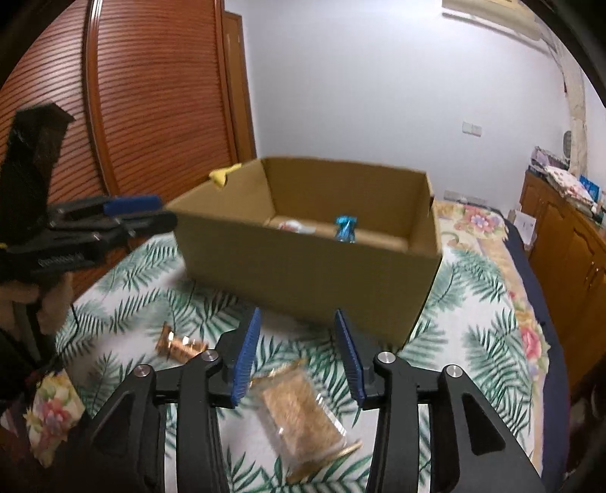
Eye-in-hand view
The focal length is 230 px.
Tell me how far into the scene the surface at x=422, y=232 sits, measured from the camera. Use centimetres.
24.8 cm.
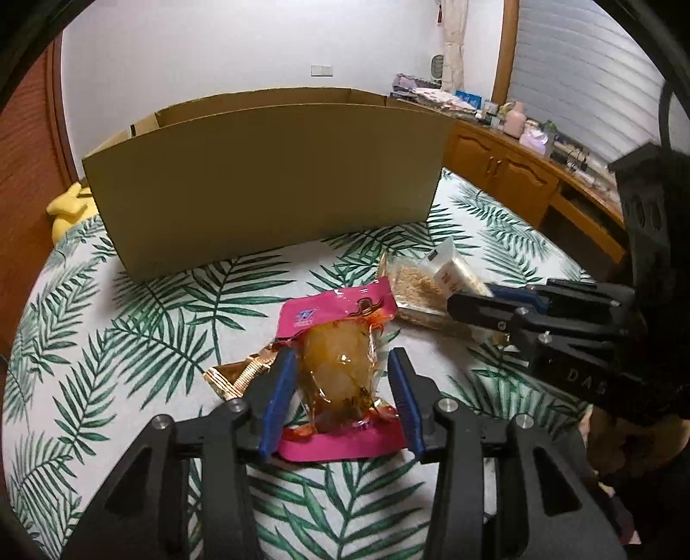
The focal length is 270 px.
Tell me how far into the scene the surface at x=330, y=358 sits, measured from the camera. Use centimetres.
11.8 cm.
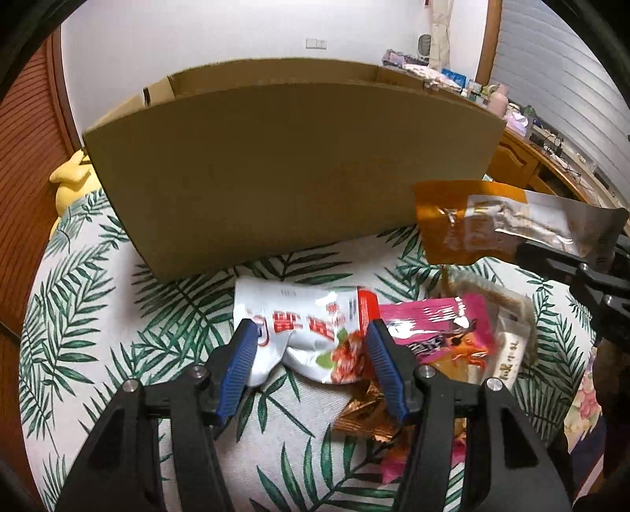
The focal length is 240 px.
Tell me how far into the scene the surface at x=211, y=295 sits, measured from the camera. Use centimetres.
15.4 cm.
